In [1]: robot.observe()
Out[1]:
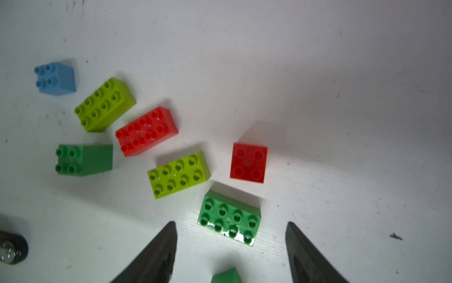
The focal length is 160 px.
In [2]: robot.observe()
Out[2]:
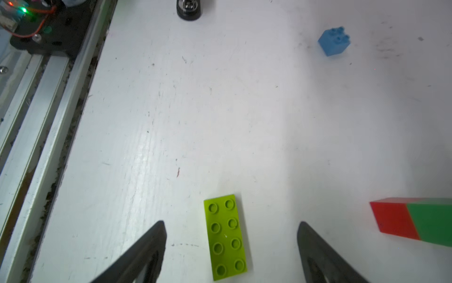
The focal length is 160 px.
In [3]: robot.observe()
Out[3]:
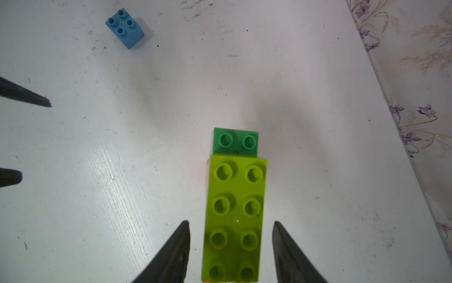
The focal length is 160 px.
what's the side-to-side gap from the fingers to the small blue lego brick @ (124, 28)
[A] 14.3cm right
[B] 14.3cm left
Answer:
B
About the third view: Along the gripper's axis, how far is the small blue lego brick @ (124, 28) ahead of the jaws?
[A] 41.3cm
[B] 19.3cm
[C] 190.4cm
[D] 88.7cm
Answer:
B
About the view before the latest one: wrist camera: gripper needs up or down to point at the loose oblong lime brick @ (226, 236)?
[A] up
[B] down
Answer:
B
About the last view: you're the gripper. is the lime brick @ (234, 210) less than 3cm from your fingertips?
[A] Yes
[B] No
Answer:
A
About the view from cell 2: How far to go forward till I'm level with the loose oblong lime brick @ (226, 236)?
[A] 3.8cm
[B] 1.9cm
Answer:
A
